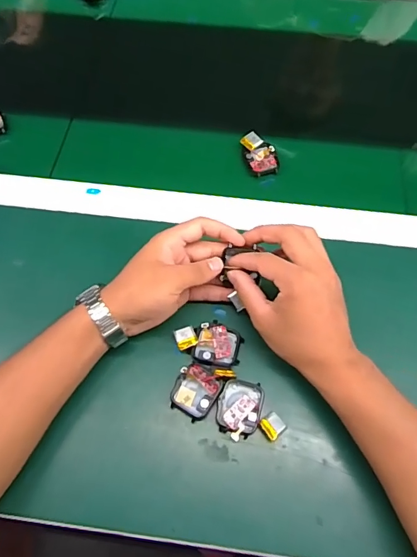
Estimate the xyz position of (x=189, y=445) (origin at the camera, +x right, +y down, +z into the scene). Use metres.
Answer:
(-0.016, 0.146, 0.376)

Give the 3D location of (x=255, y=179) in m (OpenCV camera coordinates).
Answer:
(0.055, -0.115, 0.495)

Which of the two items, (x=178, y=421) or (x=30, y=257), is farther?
(x=30, y=257)

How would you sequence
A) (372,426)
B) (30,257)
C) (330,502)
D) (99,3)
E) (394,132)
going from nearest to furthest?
(372,426), (330,502), (30,257), (99,3), (394,132)

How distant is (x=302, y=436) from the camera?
1.239ft

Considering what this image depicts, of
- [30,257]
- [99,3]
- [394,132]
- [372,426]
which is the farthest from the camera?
[394,132]

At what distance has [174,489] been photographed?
36.5cm

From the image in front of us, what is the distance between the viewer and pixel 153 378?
392mm

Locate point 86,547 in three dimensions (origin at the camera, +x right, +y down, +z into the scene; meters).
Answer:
(-0.159, 0.350, 0.556)

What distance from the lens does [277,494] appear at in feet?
1.175

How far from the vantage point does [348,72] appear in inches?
43.42

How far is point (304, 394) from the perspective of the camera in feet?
1.298

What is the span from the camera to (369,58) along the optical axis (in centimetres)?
106.8

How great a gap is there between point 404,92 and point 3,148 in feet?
3.205

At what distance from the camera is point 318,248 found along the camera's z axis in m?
0.363

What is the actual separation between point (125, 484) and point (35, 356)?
13.4 centimetres

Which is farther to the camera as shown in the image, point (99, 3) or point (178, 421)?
point (99, 3)

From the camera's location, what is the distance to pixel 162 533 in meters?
0.354

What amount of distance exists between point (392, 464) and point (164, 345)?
21.1cm

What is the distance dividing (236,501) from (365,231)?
11.87 inches

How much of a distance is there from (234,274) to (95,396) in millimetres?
166

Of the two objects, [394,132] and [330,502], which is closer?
[330,502]

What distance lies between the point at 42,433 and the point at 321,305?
0.253 meters
